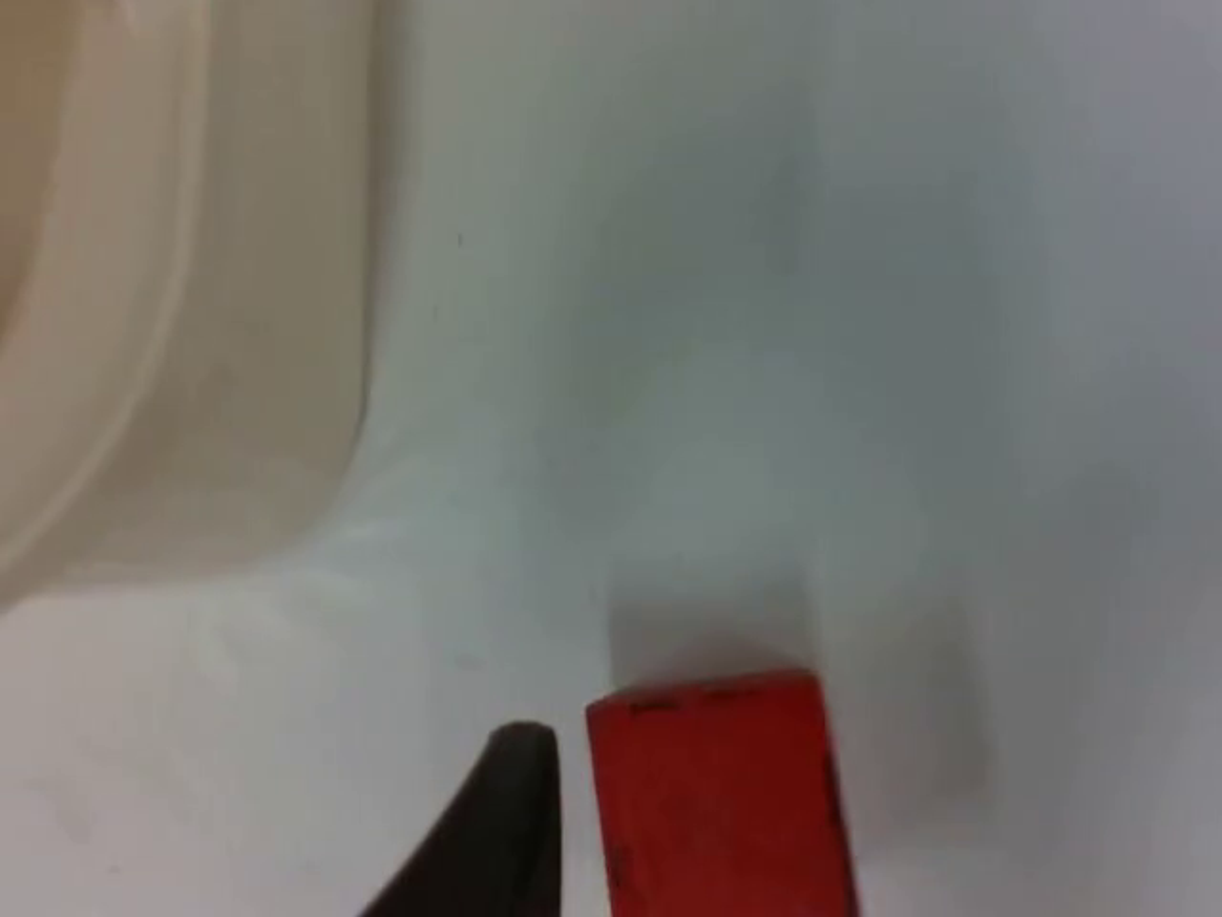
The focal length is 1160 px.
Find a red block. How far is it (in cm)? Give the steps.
Position in the image: (715, 772)
Opposite edges: (602, 822), (837, 791)
Span in the image = sqrt((837 - 602)**2 + (822 - 791)**2) = 237 px
Actual span ~ 4.7 cm
Depth = focal length * actual span / span in the image = 1160 * 4.7 / 237 = 23.0 cm
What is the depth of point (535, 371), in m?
0.305
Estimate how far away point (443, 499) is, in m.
0.302
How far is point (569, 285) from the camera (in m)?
0.308
